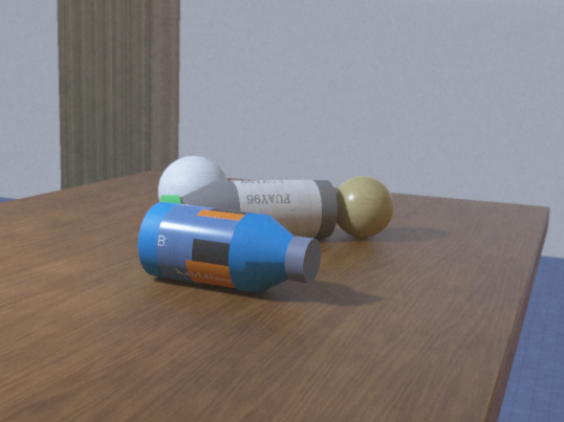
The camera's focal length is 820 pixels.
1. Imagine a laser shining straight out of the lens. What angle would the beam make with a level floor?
10 deg
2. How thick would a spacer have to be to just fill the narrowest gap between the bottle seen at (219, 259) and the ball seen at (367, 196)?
6.5 inches
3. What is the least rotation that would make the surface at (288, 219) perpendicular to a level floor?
9 deg
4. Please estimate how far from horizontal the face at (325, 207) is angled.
78 deg
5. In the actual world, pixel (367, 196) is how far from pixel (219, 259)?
8.9 inches
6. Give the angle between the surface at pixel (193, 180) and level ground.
63 deg
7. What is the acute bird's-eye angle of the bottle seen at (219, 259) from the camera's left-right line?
25 deg
